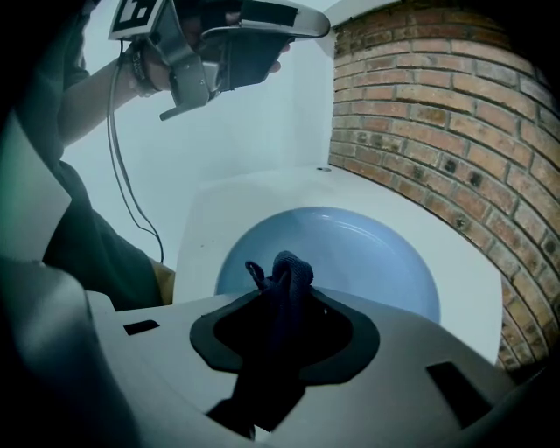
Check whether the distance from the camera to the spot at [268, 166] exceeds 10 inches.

Yes.

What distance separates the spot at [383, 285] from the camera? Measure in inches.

5.4 inches.

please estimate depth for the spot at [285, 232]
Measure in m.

0.202 meters.

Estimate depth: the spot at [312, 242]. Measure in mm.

193 millimeters.

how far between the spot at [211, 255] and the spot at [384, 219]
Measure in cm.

34.4 centimeters.

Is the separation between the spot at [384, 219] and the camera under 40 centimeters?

Yes.

